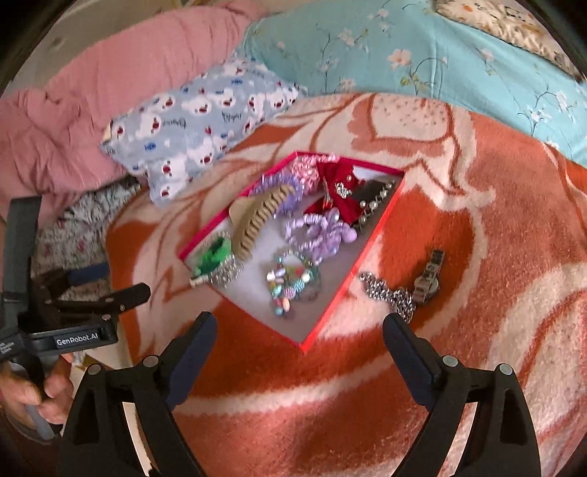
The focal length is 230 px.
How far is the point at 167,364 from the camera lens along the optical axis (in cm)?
6.7

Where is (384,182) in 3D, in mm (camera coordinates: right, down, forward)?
(132, -105, 316)

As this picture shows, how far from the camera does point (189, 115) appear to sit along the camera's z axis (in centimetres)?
41.9

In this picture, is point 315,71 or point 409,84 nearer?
point 409,84

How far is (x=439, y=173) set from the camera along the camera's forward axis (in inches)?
12.88

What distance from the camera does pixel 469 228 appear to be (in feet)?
0.818

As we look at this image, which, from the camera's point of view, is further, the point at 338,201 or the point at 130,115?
the point at 130,115

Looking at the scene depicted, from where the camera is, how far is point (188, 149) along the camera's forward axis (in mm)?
444

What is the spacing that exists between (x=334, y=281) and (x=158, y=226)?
368mm

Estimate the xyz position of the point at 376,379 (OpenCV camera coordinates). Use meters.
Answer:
(0.070, 0.112, 0.168)

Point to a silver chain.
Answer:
[389,294]

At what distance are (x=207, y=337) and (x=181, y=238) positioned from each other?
0.289 meters

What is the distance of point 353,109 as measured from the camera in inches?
18.91

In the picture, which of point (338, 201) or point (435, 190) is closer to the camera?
point (338, 201)

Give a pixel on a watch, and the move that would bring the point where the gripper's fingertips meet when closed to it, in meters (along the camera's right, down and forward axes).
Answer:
(427,277), offset (0.144, -0.008, 0.092)

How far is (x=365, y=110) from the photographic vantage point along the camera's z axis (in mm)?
464

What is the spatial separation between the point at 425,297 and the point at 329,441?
0.167 meters

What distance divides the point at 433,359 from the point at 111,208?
811mm

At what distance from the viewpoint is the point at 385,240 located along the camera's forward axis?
0.876 feet
